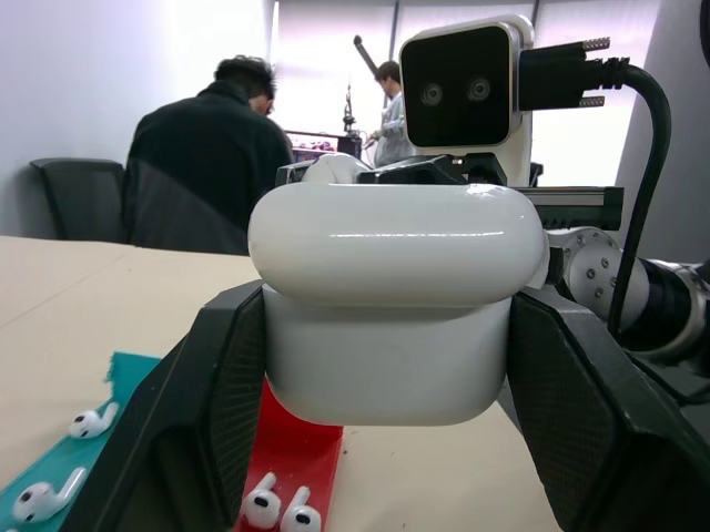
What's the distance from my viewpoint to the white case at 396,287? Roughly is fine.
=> 8 cm.
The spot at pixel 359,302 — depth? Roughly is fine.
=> 8 cm.
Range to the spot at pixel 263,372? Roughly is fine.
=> 9 cm.
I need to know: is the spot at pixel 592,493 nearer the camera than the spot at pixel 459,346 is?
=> Yes.
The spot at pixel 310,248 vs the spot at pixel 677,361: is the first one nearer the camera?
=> Yes.
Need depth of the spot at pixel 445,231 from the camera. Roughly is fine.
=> 8 cm.
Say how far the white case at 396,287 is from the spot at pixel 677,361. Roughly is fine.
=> 26 cm.
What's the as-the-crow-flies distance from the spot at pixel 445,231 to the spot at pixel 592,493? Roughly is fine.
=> 5 cm.
